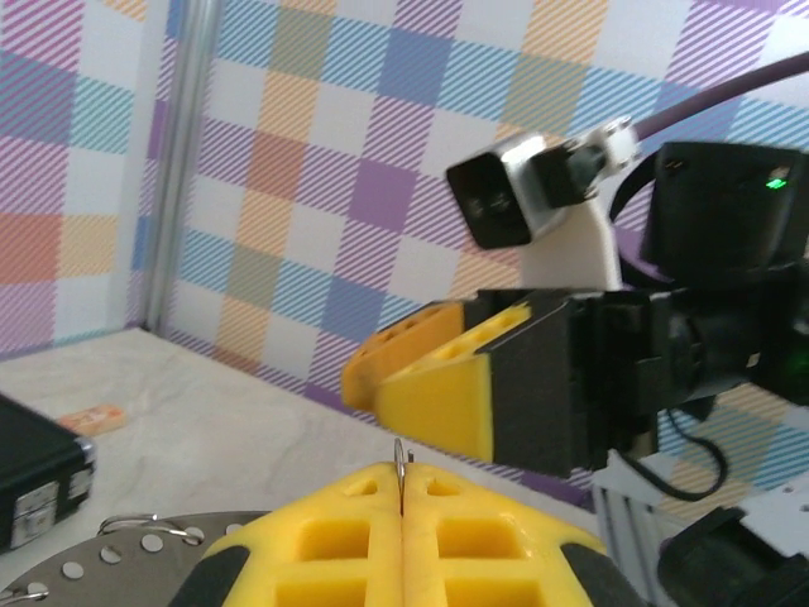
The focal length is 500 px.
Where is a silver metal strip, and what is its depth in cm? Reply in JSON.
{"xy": [206, 25], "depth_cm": 72.4}
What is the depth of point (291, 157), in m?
0.741
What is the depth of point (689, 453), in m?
0.634
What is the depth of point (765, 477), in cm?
61.4
